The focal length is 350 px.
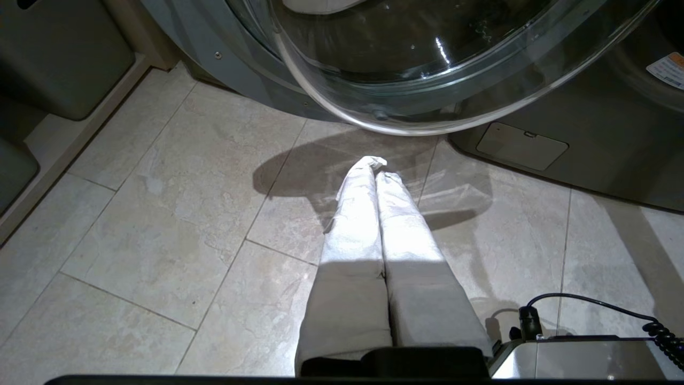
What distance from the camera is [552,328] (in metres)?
0.70

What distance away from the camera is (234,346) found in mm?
691

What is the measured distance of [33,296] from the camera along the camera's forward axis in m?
0.74

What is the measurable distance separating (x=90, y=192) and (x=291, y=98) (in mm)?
686

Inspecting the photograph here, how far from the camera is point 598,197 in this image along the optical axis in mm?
833

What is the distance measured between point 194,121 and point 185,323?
51.5 cm

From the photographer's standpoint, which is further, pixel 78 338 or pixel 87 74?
pixel 87 74

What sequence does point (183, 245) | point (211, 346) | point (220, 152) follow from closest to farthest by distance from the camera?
1. point (211, 346)
2. point (183, 245)
3. point (220, 152)

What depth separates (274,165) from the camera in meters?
0.88

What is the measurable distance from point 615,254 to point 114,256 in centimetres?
111.9

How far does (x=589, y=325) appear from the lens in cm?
70.5

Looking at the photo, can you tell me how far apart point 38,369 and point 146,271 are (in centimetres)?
24.8

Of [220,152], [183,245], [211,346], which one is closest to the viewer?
[211,346]

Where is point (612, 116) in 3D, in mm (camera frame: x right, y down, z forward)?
(492, -145, 627)

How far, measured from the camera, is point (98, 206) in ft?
2.72

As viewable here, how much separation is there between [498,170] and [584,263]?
280mm

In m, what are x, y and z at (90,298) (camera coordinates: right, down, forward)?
(-0.531, 0.215, 0.734)

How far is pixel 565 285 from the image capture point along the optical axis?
742 millimetres

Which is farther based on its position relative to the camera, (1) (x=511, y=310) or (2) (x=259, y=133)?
(2) (x=259, y=133)

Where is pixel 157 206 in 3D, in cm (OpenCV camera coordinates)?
(-43.5, 2.4, 82.6)

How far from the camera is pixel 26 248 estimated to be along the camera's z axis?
786 millimetres

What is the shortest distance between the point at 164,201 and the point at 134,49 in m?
0.45

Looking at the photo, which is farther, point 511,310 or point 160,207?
point 160,207
